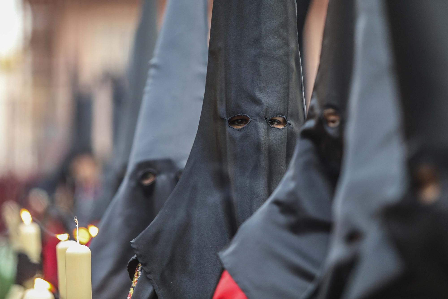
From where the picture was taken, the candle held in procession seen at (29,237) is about 4 feet away.
